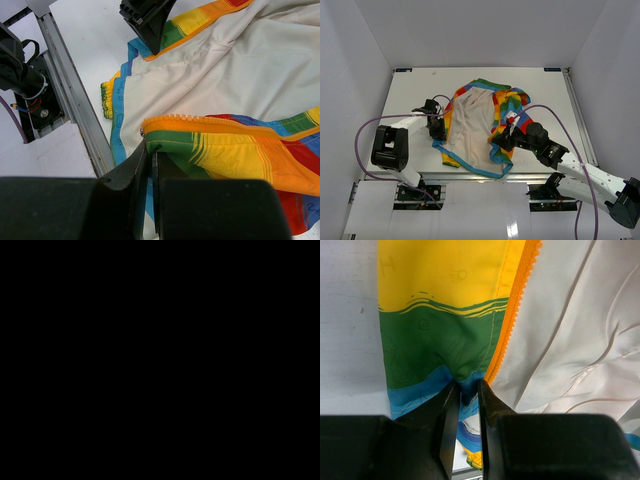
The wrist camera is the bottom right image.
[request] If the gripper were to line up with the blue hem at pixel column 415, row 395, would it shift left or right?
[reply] left
